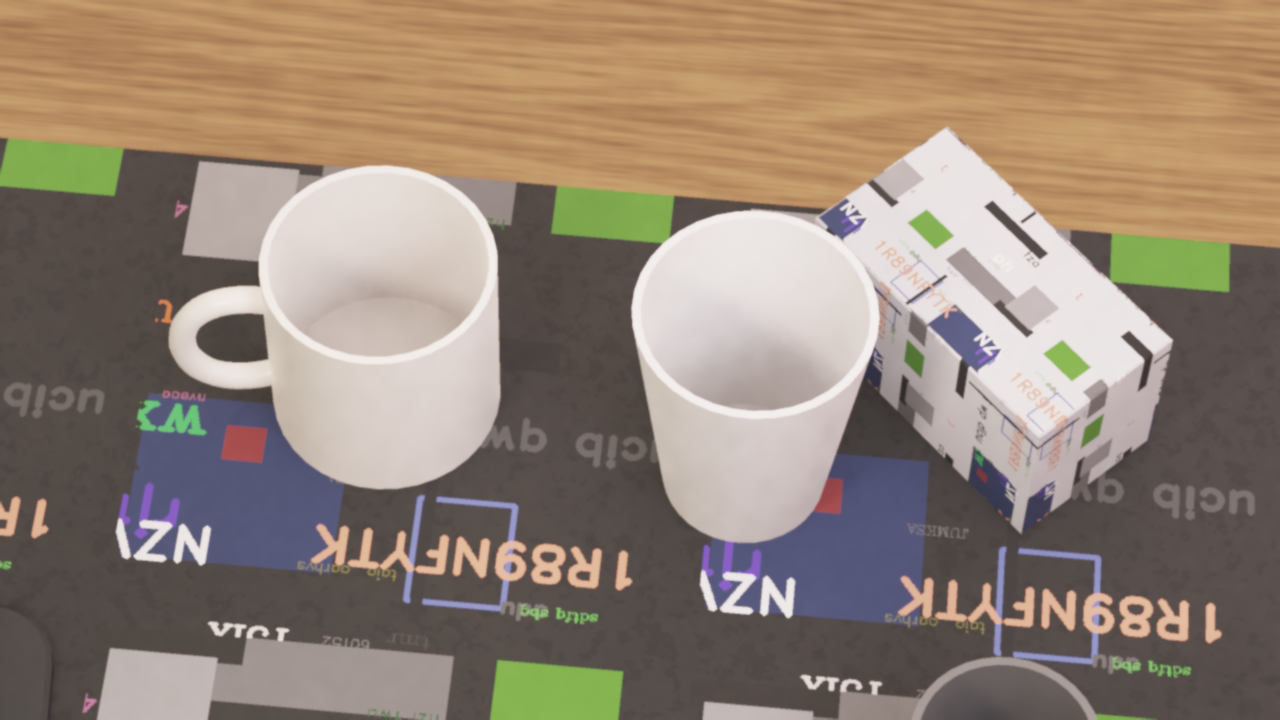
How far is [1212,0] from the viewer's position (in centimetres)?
280.9

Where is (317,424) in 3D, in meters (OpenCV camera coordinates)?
(-0.122, 0.024, 1.541)

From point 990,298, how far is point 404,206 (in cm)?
22.5

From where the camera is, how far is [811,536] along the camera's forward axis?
156.0cm

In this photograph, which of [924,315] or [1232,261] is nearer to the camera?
[924,315]

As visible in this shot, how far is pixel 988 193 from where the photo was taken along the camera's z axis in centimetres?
155.8

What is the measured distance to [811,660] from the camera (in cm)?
153.1

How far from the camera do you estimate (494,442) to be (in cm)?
158.0

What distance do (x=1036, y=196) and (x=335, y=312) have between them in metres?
1.181

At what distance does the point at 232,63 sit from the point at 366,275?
119.6 centimetres

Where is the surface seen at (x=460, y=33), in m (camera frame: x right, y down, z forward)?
(-0.122, -0.223, 2.783)

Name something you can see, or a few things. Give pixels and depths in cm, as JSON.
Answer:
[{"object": "cup", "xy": [751, 350], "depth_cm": 156.0}]

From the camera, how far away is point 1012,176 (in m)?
2.727

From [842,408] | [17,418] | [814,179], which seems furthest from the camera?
[814,179]

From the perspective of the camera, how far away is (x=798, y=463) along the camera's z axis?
1500mm

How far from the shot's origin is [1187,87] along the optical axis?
2.769 meters

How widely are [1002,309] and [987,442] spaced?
0.051 m
